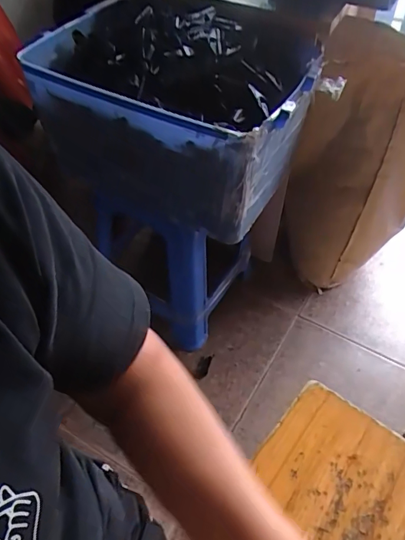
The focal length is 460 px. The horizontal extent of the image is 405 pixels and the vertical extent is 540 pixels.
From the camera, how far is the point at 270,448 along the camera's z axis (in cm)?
36.6

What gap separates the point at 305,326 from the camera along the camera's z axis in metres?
1.32

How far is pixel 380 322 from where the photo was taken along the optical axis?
4.403ft

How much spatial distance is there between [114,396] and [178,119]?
0.50 meters

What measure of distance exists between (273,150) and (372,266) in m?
0.76

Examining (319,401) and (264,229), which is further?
(264,229)

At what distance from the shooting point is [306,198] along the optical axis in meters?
1.40

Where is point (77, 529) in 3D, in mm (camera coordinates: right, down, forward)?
(-97, 200, 360)

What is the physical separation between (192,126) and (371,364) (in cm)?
88.6

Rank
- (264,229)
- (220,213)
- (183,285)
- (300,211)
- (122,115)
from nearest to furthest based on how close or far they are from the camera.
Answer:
(122,115) → (220,213) → (183,285) → (264,229) → (300,211)

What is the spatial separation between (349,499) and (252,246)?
3.350 feet

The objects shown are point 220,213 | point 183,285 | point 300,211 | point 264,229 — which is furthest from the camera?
point 300,211

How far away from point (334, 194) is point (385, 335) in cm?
42.9

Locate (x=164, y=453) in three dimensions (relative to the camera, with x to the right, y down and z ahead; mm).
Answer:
(-26, 123, 311)

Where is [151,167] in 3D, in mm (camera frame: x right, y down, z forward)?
(-92, -184, 828)

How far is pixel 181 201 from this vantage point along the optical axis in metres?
0.86

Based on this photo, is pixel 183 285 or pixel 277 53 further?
pixel 183 285

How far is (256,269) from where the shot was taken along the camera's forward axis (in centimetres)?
136.8

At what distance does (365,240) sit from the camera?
124.4cm

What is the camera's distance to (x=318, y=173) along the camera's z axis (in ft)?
4.34

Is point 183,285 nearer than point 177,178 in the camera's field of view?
No

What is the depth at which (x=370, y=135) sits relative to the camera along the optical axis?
1063 mm

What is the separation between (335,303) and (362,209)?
31.0 centimetres
